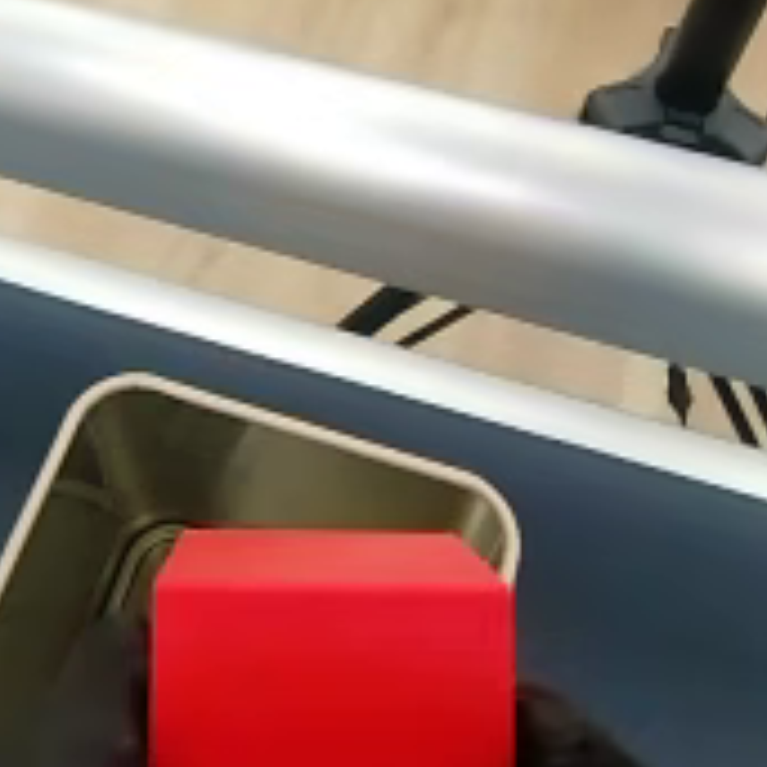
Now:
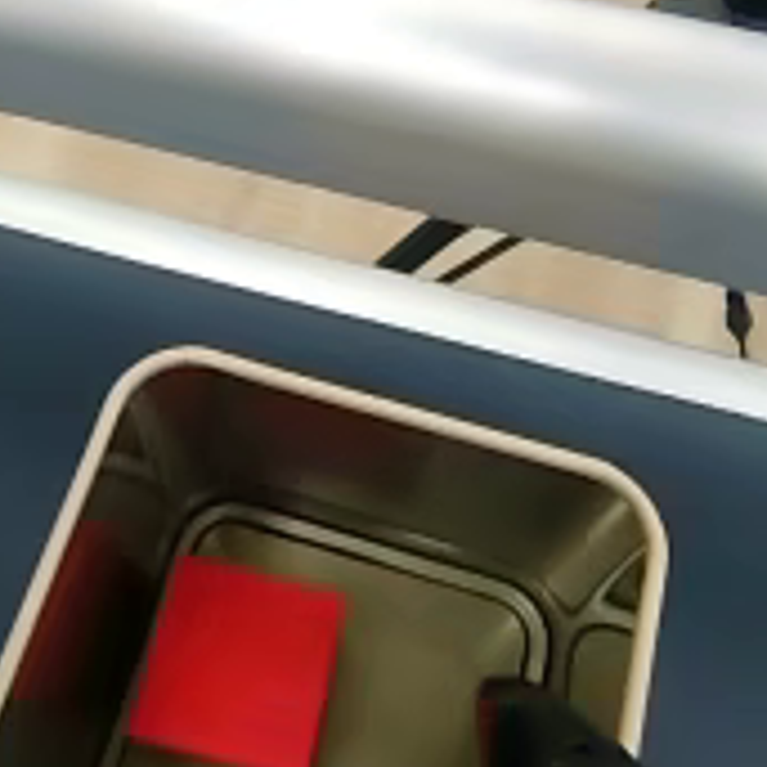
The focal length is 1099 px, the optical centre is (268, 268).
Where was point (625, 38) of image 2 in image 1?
[503, 133]
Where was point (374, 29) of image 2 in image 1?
[301, 118]
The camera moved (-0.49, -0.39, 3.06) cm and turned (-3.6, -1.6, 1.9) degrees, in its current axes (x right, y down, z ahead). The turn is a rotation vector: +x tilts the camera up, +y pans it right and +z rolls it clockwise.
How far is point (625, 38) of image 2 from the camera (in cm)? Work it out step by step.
In image 1: (503, 133)
Lens distortion: small
Without the rotation = (503, 133) rotated by (3.6, 1.6, -1.9) degrees = (532, 53)
Shift in x = 532 - 625 = -93 px
Pixels from centre = 532 - 268 = 264 px
Depth = (focal length * move right - pixels from centre * move ahead) / shift = (1099 * (-0.49) - 264 * 3.06) / (-93) = (-538.51 - 807.84) / (-93) = -1346.35 / (-93) = 14.5 cm
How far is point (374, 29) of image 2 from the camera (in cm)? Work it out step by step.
In image 1: (301, 118)
Lens distortion: small
Without the rotation = (301, 118) rotated by (3.6, 1.6, -1.9) degrees = (326, 45)
Shift in x = 326 - 374 = -48 px
Pixels from centre = 326 - 268 = 58 px
Depth = (focal length * move right - pixels from centre * move ahead) / shift = (1099 * (-0.49) - 58 * 3.06) / (-48) = (-538.51 - 177.48) / (-48) = -715.99 / (-48) = 14.9 cm
